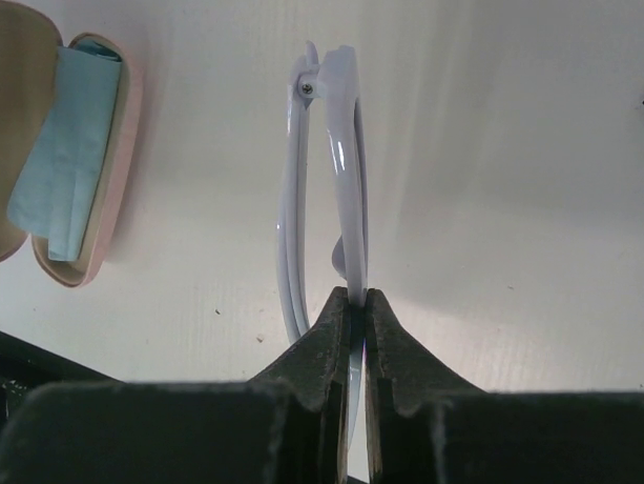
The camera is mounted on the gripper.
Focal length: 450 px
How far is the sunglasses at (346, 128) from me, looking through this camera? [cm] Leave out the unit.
9.7
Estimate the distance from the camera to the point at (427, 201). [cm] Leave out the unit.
22.5
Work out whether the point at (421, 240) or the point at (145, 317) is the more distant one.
point at (145, 317)
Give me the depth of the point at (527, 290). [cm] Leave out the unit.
20.9
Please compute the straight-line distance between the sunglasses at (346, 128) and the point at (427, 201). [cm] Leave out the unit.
13.7
